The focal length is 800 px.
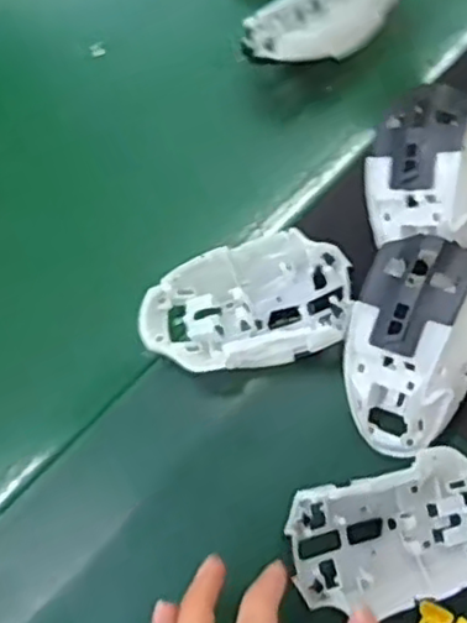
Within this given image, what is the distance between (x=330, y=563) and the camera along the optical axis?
404 mm

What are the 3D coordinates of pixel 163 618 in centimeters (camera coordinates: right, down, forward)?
(-2.8, 13.8, 38.5)

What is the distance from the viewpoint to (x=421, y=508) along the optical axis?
41.9cm

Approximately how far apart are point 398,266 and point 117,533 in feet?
0.728

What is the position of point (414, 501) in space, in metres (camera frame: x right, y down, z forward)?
(0.097, 0.100, 0.421)

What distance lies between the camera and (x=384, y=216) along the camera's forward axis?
1.400 ft

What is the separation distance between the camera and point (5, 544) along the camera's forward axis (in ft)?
1.529

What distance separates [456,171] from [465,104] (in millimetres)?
44

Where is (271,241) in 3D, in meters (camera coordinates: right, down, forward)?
(0.023, -0.040, 0.451)

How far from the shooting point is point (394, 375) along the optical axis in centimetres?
40.2

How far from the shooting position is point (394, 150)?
0.420 meters

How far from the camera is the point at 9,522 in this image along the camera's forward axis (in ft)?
1.539

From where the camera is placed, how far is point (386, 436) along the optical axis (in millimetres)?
425

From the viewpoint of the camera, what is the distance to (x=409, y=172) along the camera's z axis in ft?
1.355

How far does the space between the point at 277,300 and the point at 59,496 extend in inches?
6.34
